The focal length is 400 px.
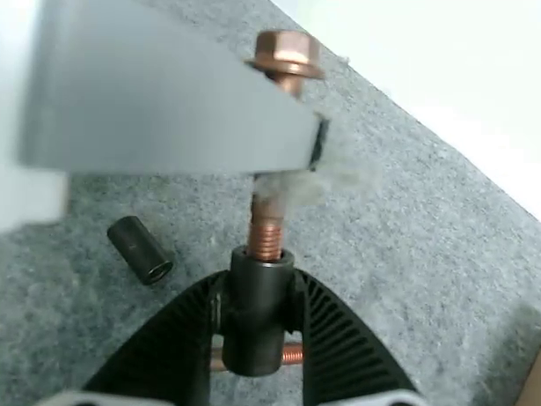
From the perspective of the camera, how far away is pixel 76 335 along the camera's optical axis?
0.580 ft

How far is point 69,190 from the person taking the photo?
0.219 m

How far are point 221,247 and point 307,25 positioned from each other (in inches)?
14.27

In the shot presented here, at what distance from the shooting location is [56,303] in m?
0.182

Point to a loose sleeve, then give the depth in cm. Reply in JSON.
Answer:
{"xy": [139, 249], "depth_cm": 20.1}

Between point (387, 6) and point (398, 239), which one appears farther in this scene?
point (387, 6)

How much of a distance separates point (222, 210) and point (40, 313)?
11.2 centimetres

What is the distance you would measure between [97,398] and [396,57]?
457 millimetres

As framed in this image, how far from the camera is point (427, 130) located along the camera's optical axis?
0.443m

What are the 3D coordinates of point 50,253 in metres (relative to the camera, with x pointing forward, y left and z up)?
(0.195, 0.106, -0.024)

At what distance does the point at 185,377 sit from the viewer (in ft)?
0.268

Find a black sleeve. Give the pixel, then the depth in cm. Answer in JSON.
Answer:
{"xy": [255, 321], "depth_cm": 10.8}

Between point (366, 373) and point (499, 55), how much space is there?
40.8 centimetres

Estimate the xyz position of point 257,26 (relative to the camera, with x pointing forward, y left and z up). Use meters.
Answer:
(0.441, 0.014, 0.194)

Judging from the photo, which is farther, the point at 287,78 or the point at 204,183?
the point at 204,183

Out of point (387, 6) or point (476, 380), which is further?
point (387, 6)

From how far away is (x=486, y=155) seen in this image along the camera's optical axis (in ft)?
1.399

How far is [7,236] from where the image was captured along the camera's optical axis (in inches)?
7.52

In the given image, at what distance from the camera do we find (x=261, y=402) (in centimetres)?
18.8
